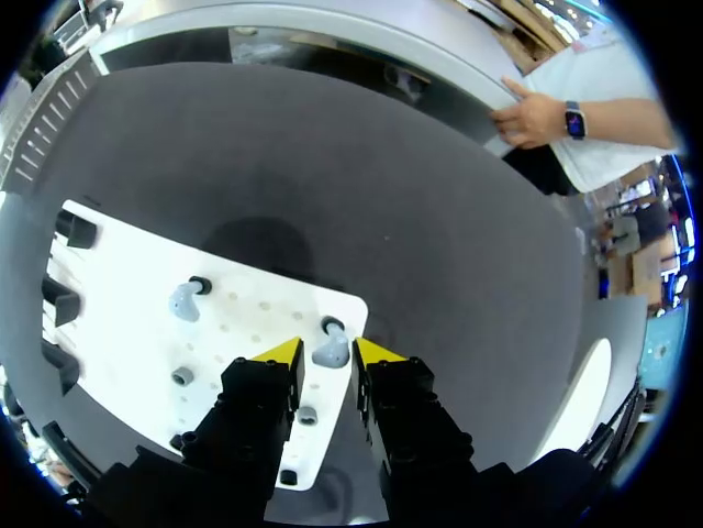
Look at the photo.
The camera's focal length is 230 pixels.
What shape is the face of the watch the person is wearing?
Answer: A rounded square
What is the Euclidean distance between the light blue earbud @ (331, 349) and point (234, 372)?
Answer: Best guess: 0.043m.
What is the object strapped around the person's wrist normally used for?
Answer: Telling the time
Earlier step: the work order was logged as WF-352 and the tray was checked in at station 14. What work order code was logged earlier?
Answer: The work order was logged as WF-352.
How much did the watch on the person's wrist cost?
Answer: I can't tell the watch's price from the photo.
